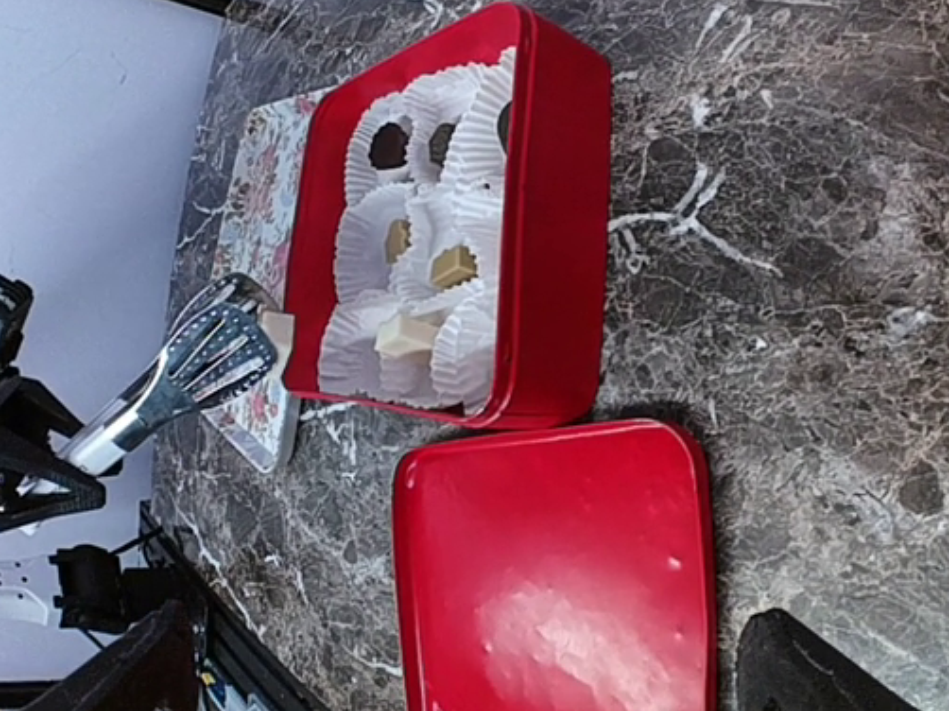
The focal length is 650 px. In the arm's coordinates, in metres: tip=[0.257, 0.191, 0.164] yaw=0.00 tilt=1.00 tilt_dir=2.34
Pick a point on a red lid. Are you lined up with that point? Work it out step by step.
Red lid: at (554, 549)
Going straight down, the gripper lands at: (797, 537)
Error right in the picture ≈ -0.111 m
Error up in the picture ≈ -0.009 m
Picture right, in the arm's axes = (cos(yaw), sin(yaw)) = (cos(0.00), sin(0.00)) = (1.000, 0.000)
Picture up, in the arm's axes = (-sin(yaw), cos(yaw)) = (0.000, 1.000)
Move = error right · picture right + error up · picture up = -0.111 · (1.000, 0.000) + (-0.009) · (0.000, 1.000) = (-0.111, -0.009) m
Target = tip + move = (0.257, 0.191) + (-0.111, -0.009) = (0.146, 0.182) m
Length of the move = √((-0.111)² + (-0.009)²) = 0.111 m
Lined up (within 0.02 m)? 0.111 ≥ 0.02, so no
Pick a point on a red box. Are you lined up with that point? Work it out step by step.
Red box: at (554, 193)
Going straight down, the gripper lands at: (797, 537)
Error right in the picture ≈ -0.075 m
Error up in the picture ≈ 0.136 m
Picture right, in the arm's axes = (cos(yaw), sin(yaw)) = (cos(0.00), sin(0.00)) = (1.000, 0.000)
Picture up, in the arm's axes = (-sin(yaw), cos(yaw)) = (0.000, 1.000)
Move = error right · picture right + error up · picture up = -0.075 · (1.000, 0.000) + 0.136 · (0.000, 1.000) = (-0.075, 0.136) m
Target = tip + move = (0.257, 0.191) + (-0.075, 0.136) = (0.182, 0.327) m
Length of the move = √((-0.075)² + 0.136²) = 0.155 m
Lined up (within 0.02 m)? 0.155 ≥ 0.02, so no
